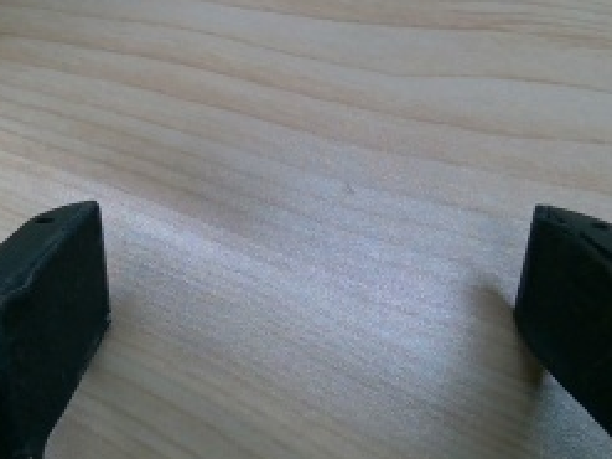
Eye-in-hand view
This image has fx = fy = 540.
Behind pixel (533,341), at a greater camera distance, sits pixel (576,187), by 2.3 centimetres.
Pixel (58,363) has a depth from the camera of 7.3 centimetres.
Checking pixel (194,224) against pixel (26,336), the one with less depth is pixel (26,336).
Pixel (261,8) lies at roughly 14.0 centimetres from the camera.
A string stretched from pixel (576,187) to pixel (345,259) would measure 5.5 centimetres.
